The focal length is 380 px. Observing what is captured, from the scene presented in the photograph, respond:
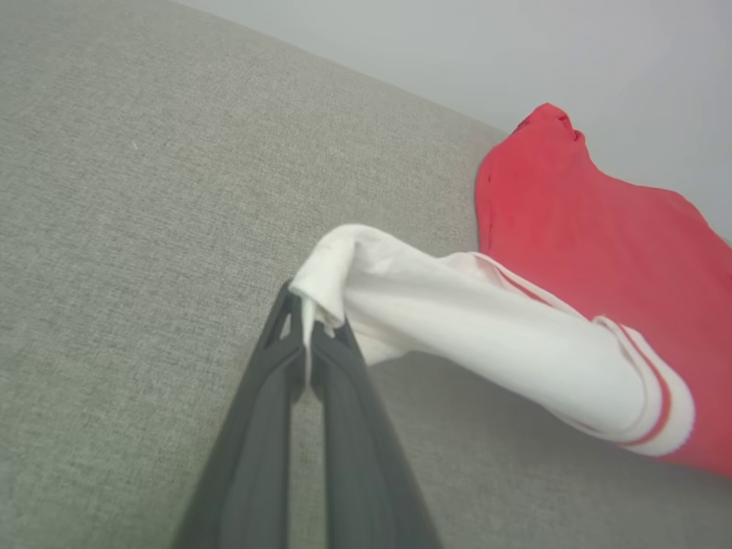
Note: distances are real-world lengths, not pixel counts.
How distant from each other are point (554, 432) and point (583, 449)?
0.017m

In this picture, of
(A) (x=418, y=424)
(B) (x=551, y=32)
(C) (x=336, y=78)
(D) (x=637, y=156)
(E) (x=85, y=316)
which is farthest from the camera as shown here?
(D) (x=637, y=156)

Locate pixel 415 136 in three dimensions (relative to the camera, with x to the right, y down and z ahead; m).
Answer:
(0.040, -0.114, 0.311)

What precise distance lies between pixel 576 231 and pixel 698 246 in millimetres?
165

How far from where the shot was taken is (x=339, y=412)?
0.067 m

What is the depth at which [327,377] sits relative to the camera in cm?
7.4

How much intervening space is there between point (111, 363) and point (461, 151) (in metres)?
0.298

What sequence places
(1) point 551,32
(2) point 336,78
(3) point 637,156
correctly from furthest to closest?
(3) point 637,156, (1) point 551,32, (2) point 336,78

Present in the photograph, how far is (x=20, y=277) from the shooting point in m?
0.130

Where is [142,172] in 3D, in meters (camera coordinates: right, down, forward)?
(-0.115, -0.053, 0.178)

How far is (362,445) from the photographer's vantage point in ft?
0.202

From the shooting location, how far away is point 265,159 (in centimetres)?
21.8

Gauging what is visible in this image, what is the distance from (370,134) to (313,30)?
0.324m

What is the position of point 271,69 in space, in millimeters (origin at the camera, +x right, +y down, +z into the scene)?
(-79, -173, 299)

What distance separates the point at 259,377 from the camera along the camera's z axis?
0.221 feet

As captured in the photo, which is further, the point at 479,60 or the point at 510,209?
the point at 479,60

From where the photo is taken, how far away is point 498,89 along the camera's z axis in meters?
0.549

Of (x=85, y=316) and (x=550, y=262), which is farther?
(x=550, y=262)

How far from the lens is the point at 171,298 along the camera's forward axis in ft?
0.488

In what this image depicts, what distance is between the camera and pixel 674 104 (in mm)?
552

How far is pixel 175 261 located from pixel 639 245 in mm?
356

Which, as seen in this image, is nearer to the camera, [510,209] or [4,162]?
[4,162]

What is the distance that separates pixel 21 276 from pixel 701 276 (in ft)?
1.545
